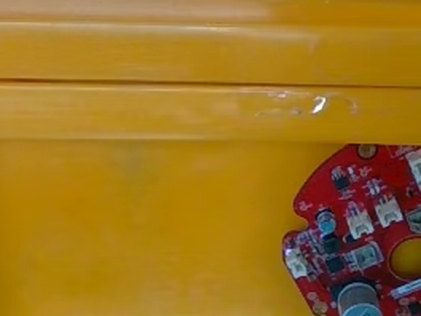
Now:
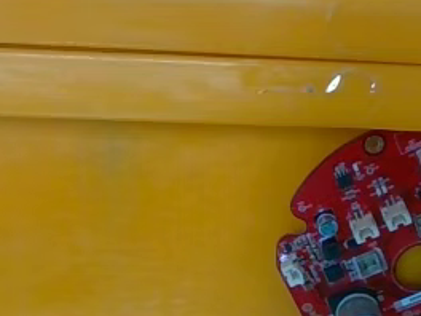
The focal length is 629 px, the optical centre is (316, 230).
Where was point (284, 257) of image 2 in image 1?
[289, 251]
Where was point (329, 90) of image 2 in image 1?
[315, 111]
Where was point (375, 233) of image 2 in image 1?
[370, 229]
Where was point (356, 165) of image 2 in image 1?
[351, 168]
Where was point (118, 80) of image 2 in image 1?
[135, 108]
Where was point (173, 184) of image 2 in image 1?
[188, 187]
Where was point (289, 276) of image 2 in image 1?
[293, 269]
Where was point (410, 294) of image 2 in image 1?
[406, 283]
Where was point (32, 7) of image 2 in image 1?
[61, 48]
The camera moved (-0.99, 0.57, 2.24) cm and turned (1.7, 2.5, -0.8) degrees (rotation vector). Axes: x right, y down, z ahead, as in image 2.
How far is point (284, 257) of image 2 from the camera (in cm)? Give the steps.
Same point in image 1: (289, 251)
Lens distortion: small
Without the rotation = (289, 251) rotated by (-1.7, -2.5, 0.8) degrees = (261, 269)
Parallax in x = 261 - 284 = -23 px
Pixels from centre = 261 - 316 = -55 px
Depth = (focal length · move right - pixels from centre · move ahead) / parallax = (629 · (-0.99) - (-55) · 2.24) / (-23) = (-622.71 - (-123.2)) / (-23) = -499.51 / (-23) = 21.7 cm
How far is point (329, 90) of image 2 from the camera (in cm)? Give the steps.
Same point in image 1: (315, 111)
Lens distortion: small
Without the rotation = (315, 111) rotated by (-1.7, -2.5, 0.8) degrees = (289, 130)
Parallax in x = 289 - 329 = -40 px
Pixels from centre = 289 - 316 = -27 px
Depth = (focal length · move right - pixels from centre · move ahead) / parallax = (629 · (-0.99) - (-27) · 2.24) / (-40) = (-622.71 - (-60.48)) / (-40) = -562.23 / (-40) = 14.1 cm
